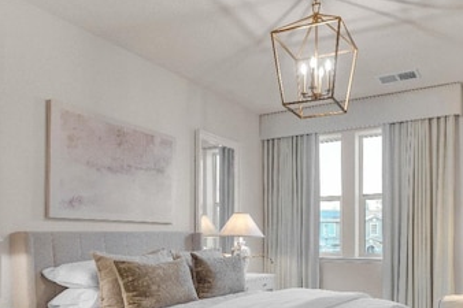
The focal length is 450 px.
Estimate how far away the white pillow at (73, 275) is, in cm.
291.2
